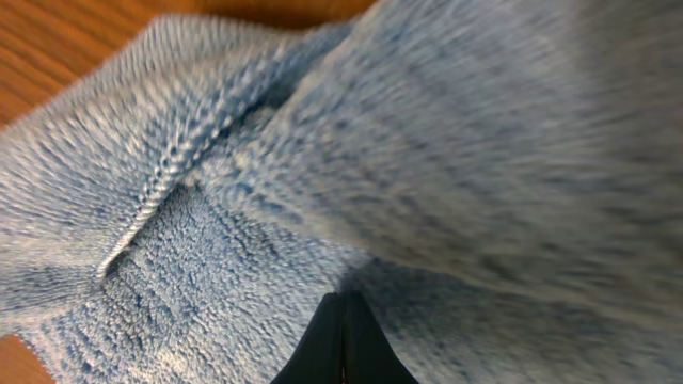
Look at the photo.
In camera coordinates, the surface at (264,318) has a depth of 10.4 centimeters.
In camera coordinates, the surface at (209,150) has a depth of 9.3 centimeters.
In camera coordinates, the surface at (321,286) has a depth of 9.9 centimeters.
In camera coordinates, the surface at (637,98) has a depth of 7.6 centimeters.
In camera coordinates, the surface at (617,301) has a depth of 8.4 centimeters.
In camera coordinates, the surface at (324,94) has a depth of 8.5 centimeters.
